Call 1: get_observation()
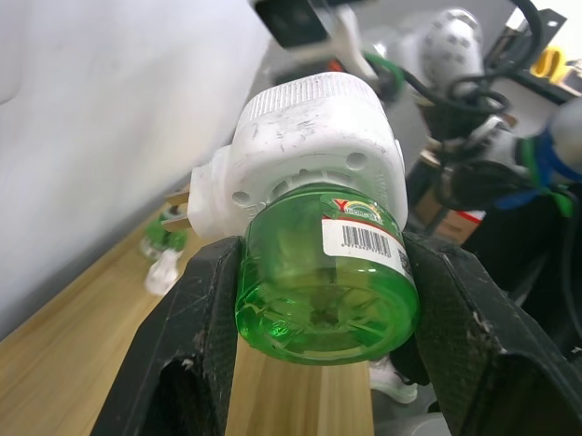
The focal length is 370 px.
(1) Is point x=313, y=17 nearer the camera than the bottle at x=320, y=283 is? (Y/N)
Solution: N.
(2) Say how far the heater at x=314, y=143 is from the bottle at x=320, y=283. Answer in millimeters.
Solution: 36 mm.
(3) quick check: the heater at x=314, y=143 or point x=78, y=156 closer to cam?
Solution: The heater at x=314, y=143.
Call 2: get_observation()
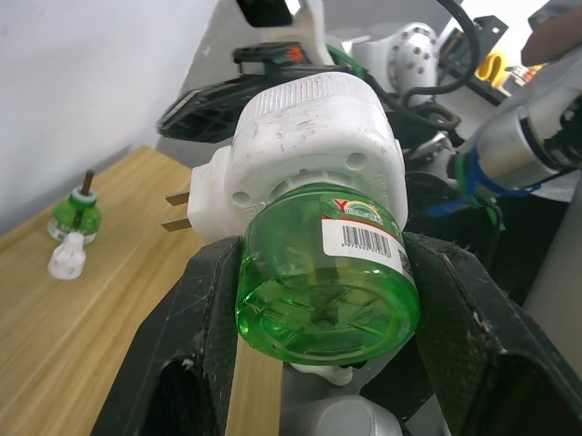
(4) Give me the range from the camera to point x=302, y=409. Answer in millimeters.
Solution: 405 mm.
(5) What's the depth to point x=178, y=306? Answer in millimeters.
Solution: 66 mm.
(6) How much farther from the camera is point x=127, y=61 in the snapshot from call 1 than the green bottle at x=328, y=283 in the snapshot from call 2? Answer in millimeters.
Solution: 199 mm.
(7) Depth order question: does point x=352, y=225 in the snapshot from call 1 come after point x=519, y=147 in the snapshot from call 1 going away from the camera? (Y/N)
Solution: N.
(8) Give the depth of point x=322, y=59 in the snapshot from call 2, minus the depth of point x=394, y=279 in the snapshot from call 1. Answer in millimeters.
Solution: 151 mm.
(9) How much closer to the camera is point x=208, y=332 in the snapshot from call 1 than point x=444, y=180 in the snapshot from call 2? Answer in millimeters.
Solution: 266 mm.
